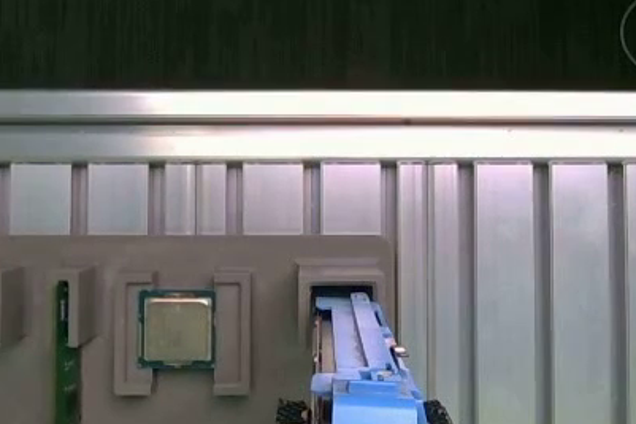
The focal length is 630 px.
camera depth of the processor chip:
12 inches
